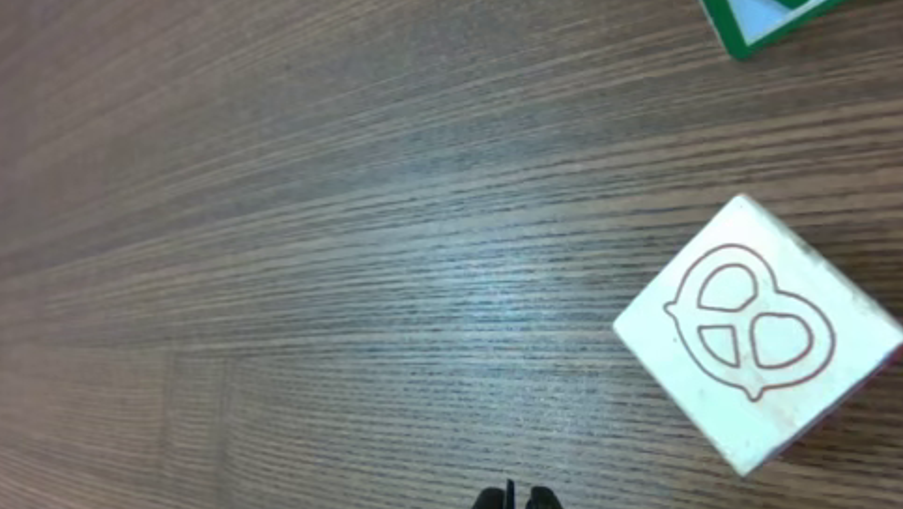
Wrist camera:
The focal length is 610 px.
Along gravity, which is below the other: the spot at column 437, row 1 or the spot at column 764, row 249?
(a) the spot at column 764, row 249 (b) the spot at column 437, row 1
b

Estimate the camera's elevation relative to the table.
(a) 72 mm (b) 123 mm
b

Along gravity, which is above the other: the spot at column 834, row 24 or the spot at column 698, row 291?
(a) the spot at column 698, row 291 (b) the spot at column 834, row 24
a

